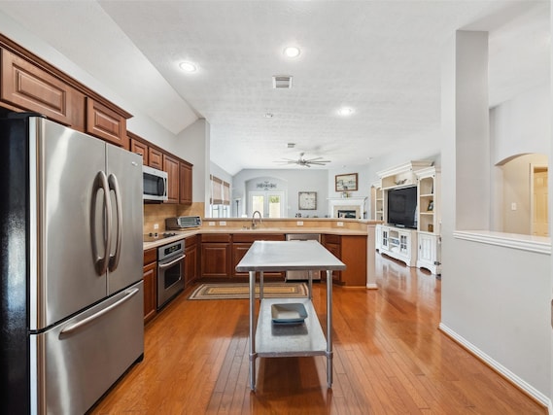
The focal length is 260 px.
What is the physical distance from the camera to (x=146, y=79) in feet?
10.5

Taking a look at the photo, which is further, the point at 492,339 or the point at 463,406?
the point at 492,339

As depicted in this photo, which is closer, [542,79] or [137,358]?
[137,358]

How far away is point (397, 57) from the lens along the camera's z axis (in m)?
2.70

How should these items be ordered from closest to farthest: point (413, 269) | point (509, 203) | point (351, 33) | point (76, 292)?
point (76, 292) < point (351, 33) < point (509, 203) < point (413, 269)

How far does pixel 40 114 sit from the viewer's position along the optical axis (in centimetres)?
133

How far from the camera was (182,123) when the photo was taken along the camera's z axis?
4.59 m

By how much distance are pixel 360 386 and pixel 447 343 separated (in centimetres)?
111

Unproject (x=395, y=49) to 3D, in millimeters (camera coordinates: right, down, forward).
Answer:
(1205, -1601, 2552)

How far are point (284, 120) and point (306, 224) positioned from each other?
1.97 meters

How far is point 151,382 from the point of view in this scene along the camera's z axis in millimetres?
1854

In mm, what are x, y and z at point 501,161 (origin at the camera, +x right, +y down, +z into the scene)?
(3530, -716, 3883)

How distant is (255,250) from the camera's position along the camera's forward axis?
2359 millimetres

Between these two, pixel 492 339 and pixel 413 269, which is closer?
pixel 492 339

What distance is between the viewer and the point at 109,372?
67.9 inches

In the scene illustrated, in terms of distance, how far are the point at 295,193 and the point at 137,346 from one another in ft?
28.1

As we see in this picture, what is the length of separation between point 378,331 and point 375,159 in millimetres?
6607

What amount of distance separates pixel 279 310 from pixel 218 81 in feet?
9.29

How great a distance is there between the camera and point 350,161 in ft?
27.8

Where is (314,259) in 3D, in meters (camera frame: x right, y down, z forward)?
(0.28, 0.38, 1.84)

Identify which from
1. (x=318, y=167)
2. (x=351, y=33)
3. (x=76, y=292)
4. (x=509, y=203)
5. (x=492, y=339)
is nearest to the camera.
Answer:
(x=76, y=292)

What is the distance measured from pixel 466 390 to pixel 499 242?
1.06 m

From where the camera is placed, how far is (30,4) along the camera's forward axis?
74.2 inches
